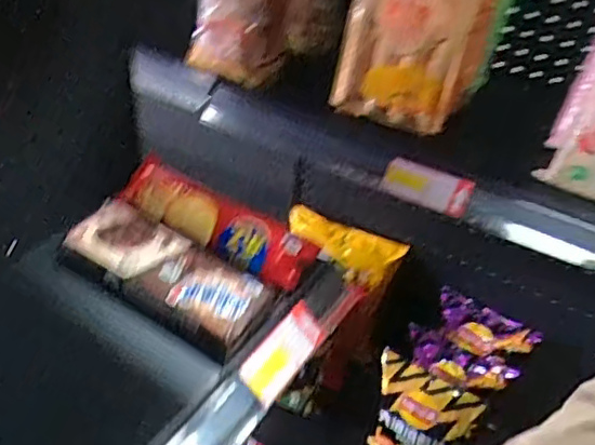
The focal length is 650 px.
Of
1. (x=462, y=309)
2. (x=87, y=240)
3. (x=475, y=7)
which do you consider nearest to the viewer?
(x=87, y=240)

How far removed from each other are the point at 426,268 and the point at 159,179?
1.948 ft

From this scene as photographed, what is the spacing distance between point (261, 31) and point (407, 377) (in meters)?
0.55

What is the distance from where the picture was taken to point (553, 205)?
68.2cm

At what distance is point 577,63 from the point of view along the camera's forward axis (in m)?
0.81

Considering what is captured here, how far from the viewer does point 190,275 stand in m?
0.56

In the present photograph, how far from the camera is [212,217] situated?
635mm

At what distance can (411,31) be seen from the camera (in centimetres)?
72.4

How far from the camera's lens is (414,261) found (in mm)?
1101

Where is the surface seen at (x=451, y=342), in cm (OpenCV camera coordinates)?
(24.1, 19.0, 106.2)

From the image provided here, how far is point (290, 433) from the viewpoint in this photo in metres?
1.16

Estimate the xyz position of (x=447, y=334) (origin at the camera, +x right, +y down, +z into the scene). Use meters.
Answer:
(0.244, 0.184, 1.105)

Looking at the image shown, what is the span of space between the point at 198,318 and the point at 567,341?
2.414 feet

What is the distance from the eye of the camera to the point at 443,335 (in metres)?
1.10

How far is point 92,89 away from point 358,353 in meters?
0.73

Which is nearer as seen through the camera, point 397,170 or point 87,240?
point 87,240

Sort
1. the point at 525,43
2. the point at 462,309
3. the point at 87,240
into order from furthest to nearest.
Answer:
the point at 462,309 > the point at 525,43 > the point at 87,240

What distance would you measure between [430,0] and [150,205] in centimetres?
35.1

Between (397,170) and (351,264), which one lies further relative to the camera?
(351,264)

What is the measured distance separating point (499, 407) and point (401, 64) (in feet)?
2.17

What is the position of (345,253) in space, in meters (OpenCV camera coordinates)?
(0.082, 0.053, 1.151)

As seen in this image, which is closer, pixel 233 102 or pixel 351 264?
pixel 233 102

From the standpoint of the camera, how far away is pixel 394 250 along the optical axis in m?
1.11
